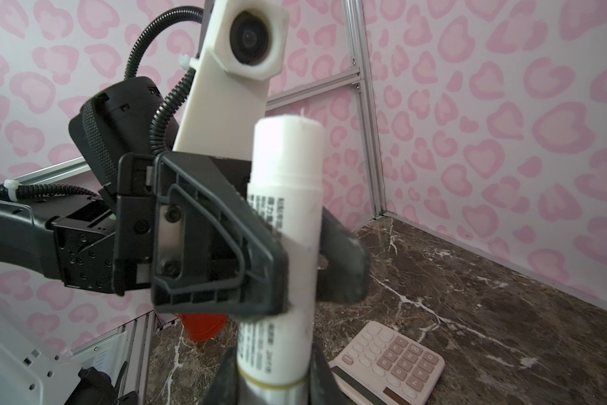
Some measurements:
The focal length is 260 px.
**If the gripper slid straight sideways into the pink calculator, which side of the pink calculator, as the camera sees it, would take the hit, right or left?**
left

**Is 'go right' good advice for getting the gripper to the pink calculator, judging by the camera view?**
yes

